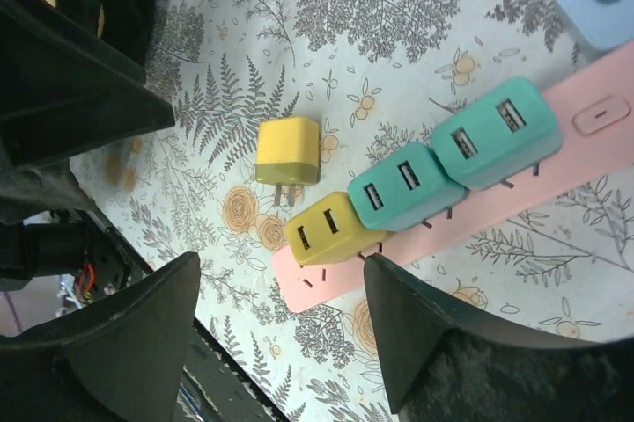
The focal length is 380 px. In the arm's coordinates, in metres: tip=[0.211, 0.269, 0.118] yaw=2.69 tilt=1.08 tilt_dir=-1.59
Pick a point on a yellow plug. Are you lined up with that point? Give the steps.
Yellow plug: at (328, 235)
Going straight down, the gripper lands at: (342, 256)
Error right in the picture: about -0.004 m
Error up in the picture: about 0.010 m
Picture right, in the arm's axes = (cos(yaw), sin(yaw)) = (cos(2.69), sin(2.69)) = (-0.900, 0.436)
Picture up, in the arm's axes = (-sin(yaw), cos(yaw)) = (-0.436, -0.900)
Move = error right * picture right + error up * picture up = -0.004 * (-0.900, 0.436) + 0.010 * (-0.436, -0.900) = (-0.001, -0.011) m
Goal = tip + move = (0.211, 0.269) + (-0.001, -0.011) = (0.210, 0.258) m
Length of the move = sqrt((-0.001)^2 + (-0.011)^2) = 0.011 m
Lined up (within 0.02 m)? 0.011 < 0.02, so yes
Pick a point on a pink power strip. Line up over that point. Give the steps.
Pink power strip: at (605, 96)
Going straight down, the gripper lands at: (342, 256)
Error right in the picture: about 0.103 m
Error up in the picture: about 0.067 m
Picture right, in the arm's axes = (cos(yaw), sin(yaw)) = (cos(2.69), sin(2.69)) = (-0.900, 0.436)
Picture up, in the arm's axes = (-sin(yaw), cos(yaw)) = (-0.436, -0.900)
Move = error right * picture right + error up * picture up = 0.103 * (-0.900, 0.436) + 0.067 * (-0.436, -0.900) = (-0.122, -0.015) m
Goal = tip + move = (0.211, 0.269) + (-0.122, -0.015) = (0.089, 0.254) m
Length of the move = sqrt((-0.122)^2 + (-0.015)^2) = 0.123 m
Already lined up (within 0.02 m)? 0.123 >= 0.02, so no
